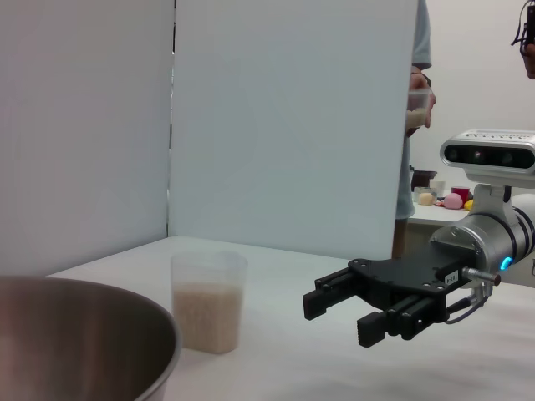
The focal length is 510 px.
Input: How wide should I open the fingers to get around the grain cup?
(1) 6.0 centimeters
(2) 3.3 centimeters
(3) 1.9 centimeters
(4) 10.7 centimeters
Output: 1
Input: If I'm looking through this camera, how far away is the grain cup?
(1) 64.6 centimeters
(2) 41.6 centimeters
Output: 2
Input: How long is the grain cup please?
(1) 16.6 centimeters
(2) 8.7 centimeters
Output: 2
